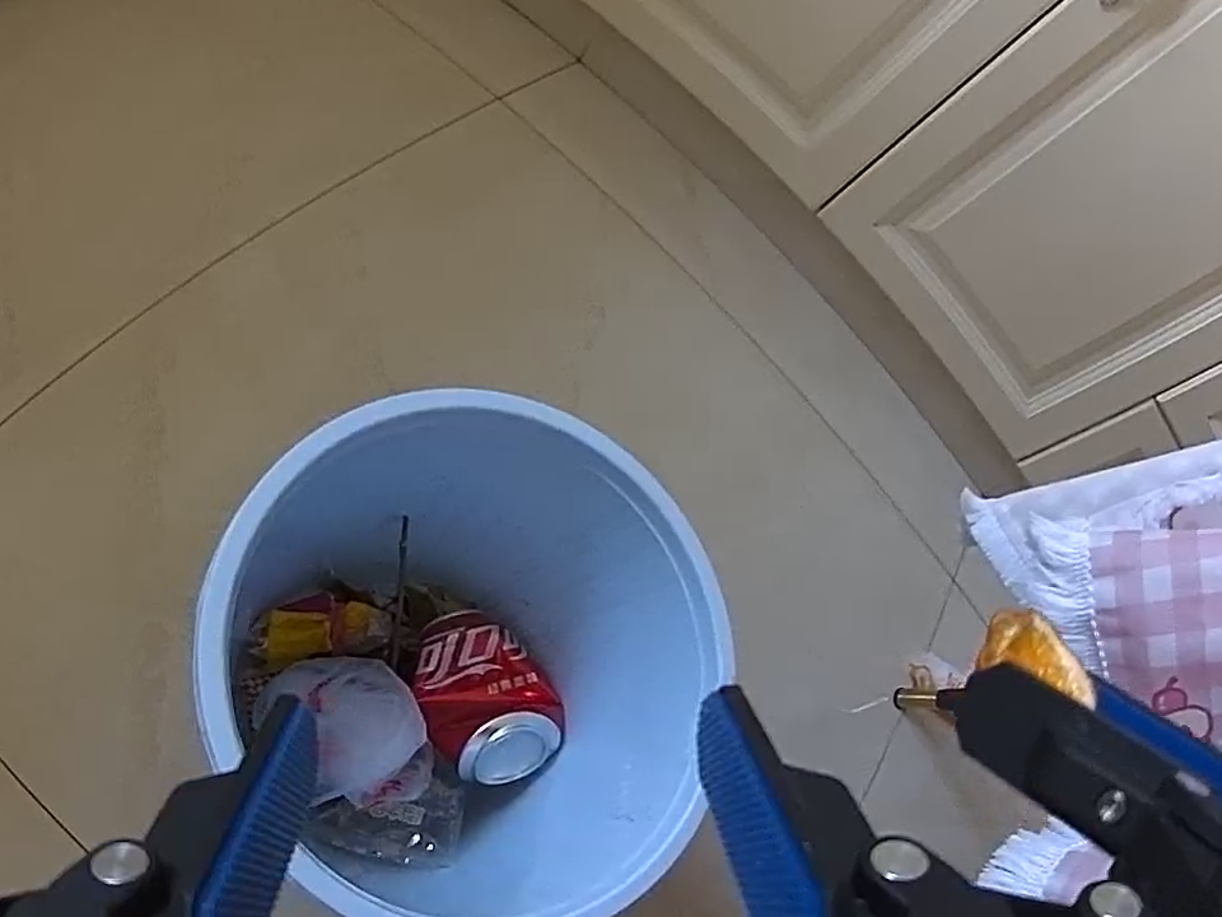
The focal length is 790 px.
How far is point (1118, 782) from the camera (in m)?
0.09
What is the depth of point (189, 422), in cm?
56.6
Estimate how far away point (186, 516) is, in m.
0.55
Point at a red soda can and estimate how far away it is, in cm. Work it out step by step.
Position in the image: (486, 701)
Edge pixels: (425, 629), (537, 768)
Span in the image = √((537 - 425)² + (768 - 629)²) = 179 px
True span ≈ 11.2 cm
Distance from the camera = focal length × true span / span in the image = 790 × 11.2 / 179 = 49.4 cm
